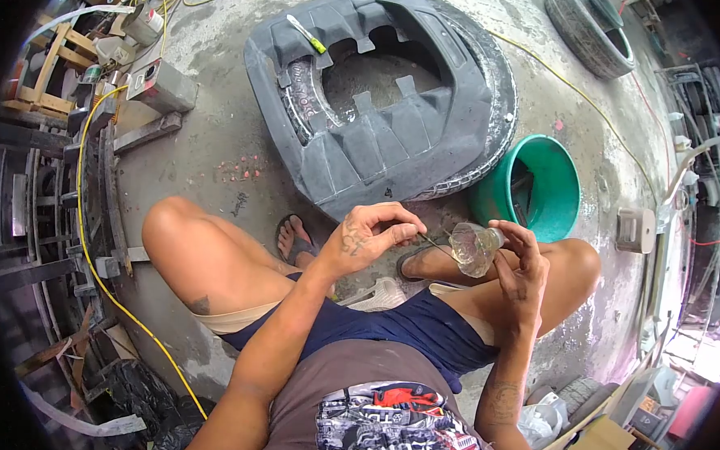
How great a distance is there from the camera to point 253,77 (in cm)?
39.4

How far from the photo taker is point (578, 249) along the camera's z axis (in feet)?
0.951

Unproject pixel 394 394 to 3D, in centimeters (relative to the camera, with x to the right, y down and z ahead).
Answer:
(4.2, 21.2, 25.9)

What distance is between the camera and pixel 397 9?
15.83 inches

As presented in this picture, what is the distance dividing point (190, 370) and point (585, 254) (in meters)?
1.298

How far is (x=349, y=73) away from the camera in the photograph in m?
0.690

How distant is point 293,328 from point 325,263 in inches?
4.10

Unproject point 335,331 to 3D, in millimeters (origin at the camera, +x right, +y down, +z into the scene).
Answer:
(-43, 188, 413)

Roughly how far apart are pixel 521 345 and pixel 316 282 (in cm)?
30.5

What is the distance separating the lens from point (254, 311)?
34.4cm

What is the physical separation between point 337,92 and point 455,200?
0.486 m

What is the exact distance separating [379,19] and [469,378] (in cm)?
114.8

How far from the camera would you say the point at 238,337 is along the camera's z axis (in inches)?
13.83

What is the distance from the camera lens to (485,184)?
1.890 ft

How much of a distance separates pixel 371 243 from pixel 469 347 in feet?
0.864

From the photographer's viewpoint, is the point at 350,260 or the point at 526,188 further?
the point at 526,188

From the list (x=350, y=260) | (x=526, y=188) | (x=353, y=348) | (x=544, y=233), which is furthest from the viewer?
(x=526, y=188)

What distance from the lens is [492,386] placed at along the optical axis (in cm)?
30.0

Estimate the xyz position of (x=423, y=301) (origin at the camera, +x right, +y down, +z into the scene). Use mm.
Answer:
(122, 149, 461)

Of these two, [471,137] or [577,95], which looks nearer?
[471,137]

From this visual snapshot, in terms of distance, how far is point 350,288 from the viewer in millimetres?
726

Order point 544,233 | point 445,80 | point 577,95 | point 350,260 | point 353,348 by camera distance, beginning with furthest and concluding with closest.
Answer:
1. point 577,95
2. point 544,233
3. point 445,80
4. point 353,348
5. point 350,260

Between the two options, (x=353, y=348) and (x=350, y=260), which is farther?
(x=353, y=348)
